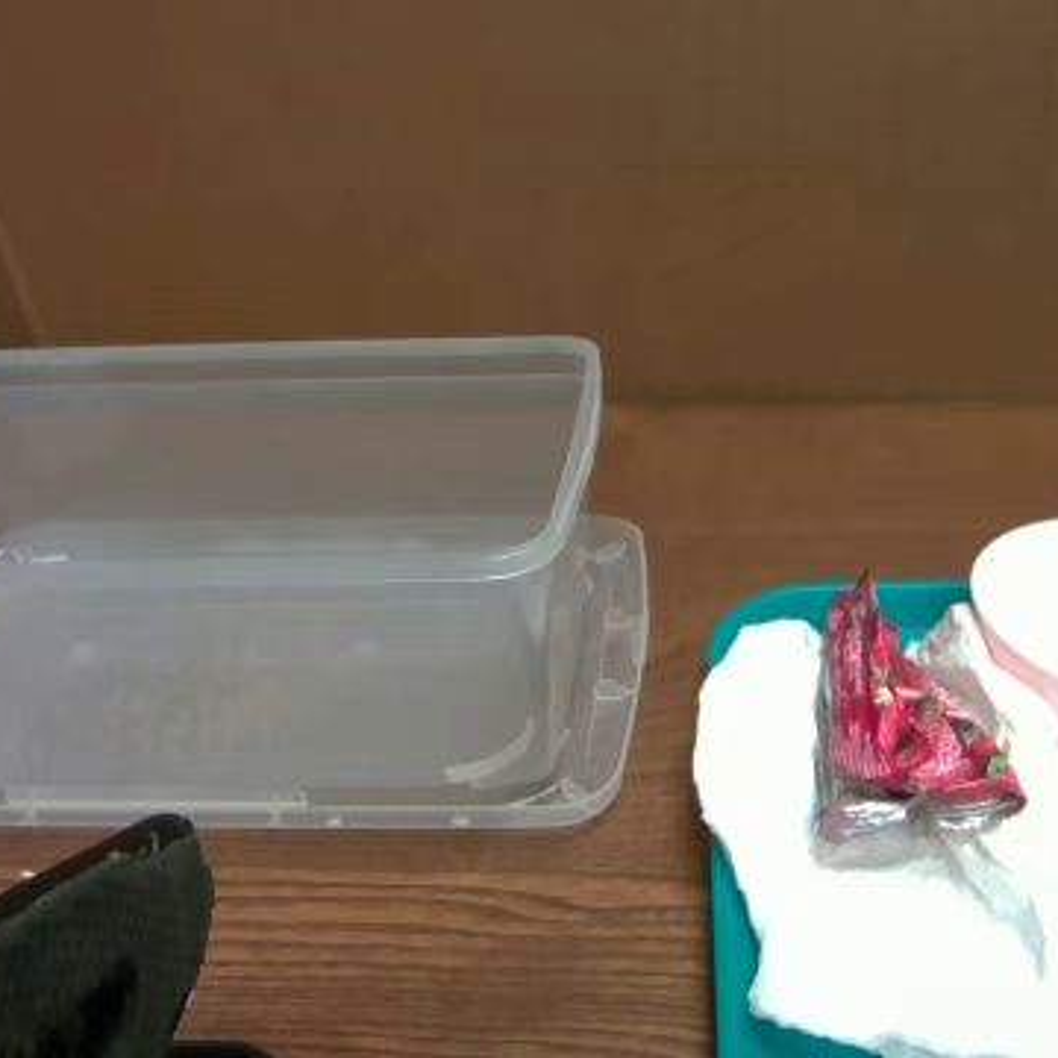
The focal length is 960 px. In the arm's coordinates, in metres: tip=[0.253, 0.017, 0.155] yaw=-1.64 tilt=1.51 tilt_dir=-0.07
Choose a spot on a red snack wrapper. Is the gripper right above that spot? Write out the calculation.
Red snack wrapper: at (912, 765)
Spot straight below the gripper: below the picture
Error right in the picture ≈ 0.074 m
Error up in the picture ≈ 0.158 m
Picture right, in the arm's axes = (cos(yaw), sin(yaw)) = (cos(-1.64), sin(-1.64)) = (-0.069, -0.998)
Picture up, in the arm's axes = (-sin(yaw), cos(yaw)) = (0.998, -0.069)
Move = error right × picture right + error up × picture up = 0.074 × (-0.069, -0.998) + 0.158 × (0.998, -0.069) = (0.153, -0.085) m
New position = tip + move = (0.253, 0.017) + (0.153, -0.085) = (0.406, -0.068) m
Distance to move = √(0.153² + (-0.085)²) = 0.175 m
Lined up (within 0.02 m)? 0.175 ≥ 0.02, so no
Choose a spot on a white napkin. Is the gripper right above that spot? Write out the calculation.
White napkin: at (912, 965)
Spot straight below the gripper: below the picture
Error right in the picture ≈ 0.063 m
Error up in the picture ≈ 0.096 m
Picture right, in the arm's axes = (cos(yaw), sin(yaw)) = (cos(-1.64), sin(-1.64)) = (-0.069, -0.998)
Picture up, in the arm's axes = (-sin(yaw), cos(yaw)) = (0.998, -0.069)
Move = error right × picture right + error up × picture up = 0.063 × (-0.069, -0.998) + 0.096 × (0.998, -0.069) = (0.091, -0.069) m
New position = tip + move = (0.253, 0.017) + (0.091, -0.069) = (0.344, -0.052) m
Distance to move = √(0.091² + (-0.069)²) = 0.114 m
Lined up (within 0.02 m)? 0.114 ≥ 0.02, so no
